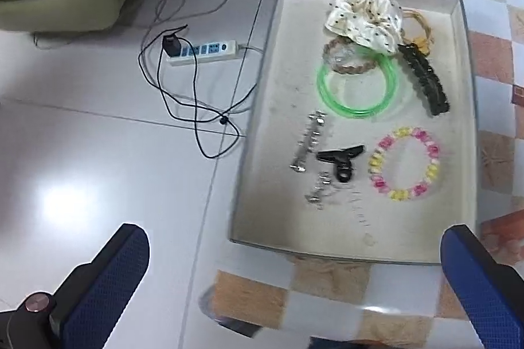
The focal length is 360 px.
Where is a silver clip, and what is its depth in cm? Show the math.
Location: (317, 118)
Opposite edges: (296, 171), (320, 111)
Apparent span = √((320 - 296)² + (171 - 111)²) = 65 px
Real span ≈ 6.2 cm
Depth = focal length × real span / apparent span = 360 × 6.2 / 65 = 34.3 cm
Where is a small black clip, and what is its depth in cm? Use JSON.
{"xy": [343, 157], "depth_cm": 30.8}
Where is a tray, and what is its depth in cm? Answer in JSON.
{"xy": [359, 224], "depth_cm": 30.1}
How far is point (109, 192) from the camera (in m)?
0.909
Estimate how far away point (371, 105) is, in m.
0.343
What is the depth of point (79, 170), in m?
0.942
